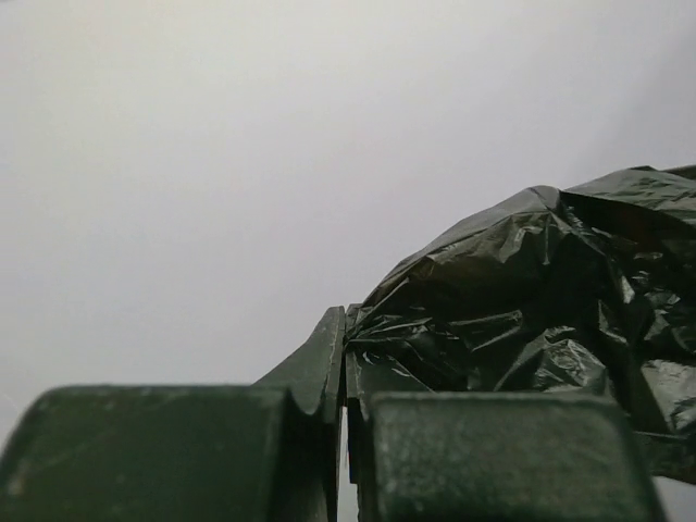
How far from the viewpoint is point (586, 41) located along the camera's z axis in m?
0.423

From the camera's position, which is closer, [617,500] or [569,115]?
[617,500]

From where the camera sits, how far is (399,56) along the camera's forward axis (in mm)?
421

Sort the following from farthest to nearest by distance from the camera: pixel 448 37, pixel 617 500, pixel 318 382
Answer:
pixel 448 37
pixel 318 382
pixel 617 500

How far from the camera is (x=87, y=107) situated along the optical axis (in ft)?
1.400

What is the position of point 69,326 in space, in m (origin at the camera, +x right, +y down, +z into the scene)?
(-0.303, 0.067, 0.454)

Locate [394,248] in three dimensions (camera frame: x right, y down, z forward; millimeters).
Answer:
(46, -17, 442)

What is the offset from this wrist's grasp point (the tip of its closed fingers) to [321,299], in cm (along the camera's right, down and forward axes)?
(-2.8, 1.7, 29.9)

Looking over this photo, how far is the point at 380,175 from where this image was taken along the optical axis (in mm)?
434

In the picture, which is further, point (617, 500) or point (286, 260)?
point (286, 260)

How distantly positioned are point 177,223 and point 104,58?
0.180 meters

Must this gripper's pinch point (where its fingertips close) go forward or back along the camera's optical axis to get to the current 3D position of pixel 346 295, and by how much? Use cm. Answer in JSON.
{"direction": "forward", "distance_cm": 29.8}

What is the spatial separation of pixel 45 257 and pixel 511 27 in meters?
0.536

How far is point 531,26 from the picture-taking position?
42.0 centimetres

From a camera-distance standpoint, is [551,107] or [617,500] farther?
[551,107]

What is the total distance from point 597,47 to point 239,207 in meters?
0.398

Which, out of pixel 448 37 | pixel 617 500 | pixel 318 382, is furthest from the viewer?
pixel 448 37

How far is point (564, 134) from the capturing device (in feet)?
1.419

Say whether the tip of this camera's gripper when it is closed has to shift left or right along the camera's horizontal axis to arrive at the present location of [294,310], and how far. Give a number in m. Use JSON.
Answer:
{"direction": "left", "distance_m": 0.057}

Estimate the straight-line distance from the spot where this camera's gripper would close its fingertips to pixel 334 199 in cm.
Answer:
30.0

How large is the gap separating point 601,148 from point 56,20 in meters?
0.571

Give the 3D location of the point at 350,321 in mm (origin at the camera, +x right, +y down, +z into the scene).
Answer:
(0, 17, 127)

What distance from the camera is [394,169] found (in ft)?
1.421

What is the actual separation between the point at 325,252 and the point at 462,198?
0.152 m

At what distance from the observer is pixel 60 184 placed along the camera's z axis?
0.433 metres

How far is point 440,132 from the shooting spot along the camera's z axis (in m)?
0.430

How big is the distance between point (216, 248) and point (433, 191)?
9.13 inches
